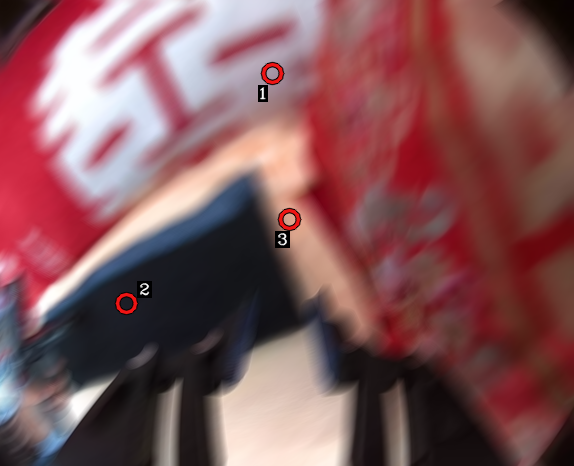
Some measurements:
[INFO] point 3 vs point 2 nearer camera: point 3
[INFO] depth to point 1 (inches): 6.1
